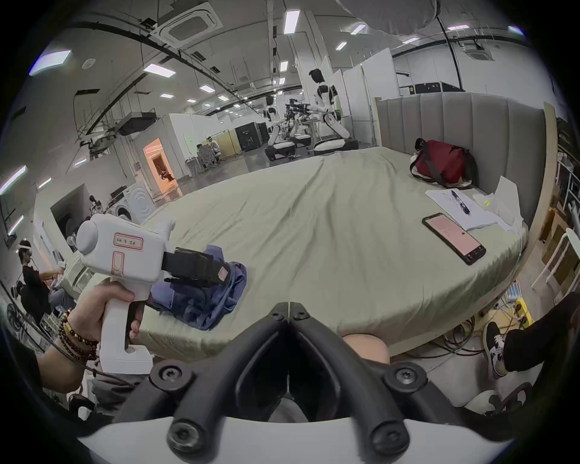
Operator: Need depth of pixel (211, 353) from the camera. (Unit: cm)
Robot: 22.6 centimeters
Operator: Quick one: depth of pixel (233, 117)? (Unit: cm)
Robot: 670.0 centimeters
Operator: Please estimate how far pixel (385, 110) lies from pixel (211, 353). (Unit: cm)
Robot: 138.9 centimeters
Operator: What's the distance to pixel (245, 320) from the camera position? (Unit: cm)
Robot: 25.0 centimeters
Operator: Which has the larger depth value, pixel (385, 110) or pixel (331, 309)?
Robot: pixel (385, 110)
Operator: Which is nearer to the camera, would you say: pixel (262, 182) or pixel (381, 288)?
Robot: pixel (381, 288)
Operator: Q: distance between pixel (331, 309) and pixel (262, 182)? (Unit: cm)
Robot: 75.5 centimeters
